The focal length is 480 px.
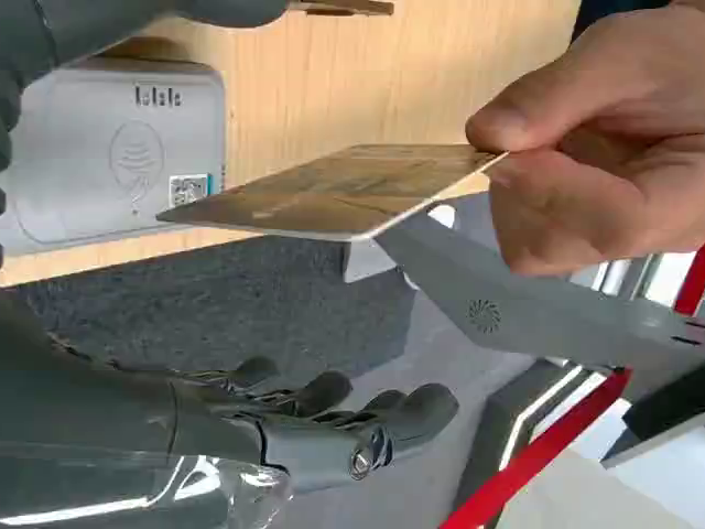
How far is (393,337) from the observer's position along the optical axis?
2.056 metres

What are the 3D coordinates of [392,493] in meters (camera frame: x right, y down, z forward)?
(0.222, 1.288, 2.679)

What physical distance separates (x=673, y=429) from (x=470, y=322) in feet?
1.765

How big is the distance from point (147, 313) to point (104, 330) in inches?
4.11

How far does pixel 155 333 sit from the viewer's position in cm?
119.4

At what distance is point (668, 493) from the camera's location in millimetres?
2600

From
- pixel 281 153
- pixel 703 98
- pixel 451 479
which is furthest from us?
pixel 451 479

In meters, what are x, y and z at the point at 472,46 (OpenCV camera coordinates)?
(0.102, -0.187, 0.416)

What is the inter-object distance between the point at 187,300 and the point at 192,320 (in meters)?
0.067

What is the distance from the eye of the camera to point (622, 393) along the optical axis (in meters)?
1.084

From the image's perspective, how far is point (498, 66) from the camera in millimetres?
455

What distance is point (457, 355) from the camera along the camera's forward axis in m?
2.608

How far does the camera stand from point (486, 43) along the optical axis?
0.428 m

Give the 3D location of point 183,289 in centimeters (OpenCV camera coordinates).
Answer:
(-43.2, 6.3, 119.2)

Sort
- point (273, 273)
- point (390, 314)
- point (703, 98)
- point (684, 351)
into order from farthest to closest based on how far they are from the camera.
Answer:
point (390, 314)
point (273, 273)
point (684, 351)
point (703, 98)

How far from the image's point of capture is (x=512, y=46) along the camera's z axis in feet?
1.506

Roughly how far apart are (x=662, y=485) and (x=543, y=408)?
75.4cm

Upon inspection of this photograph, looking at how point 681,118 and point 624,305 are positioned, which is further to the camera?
point 624,305

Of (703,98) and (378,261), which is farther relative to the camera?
(378,261)

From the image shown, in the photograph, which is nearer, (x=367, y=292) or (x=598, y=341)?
(x=598, y=341)

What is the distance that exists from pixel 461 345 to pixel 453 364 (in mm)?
112

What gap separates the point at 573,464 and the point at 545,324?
208.3 centimetres

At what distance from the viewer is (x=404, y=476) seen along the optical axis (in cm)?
272.5
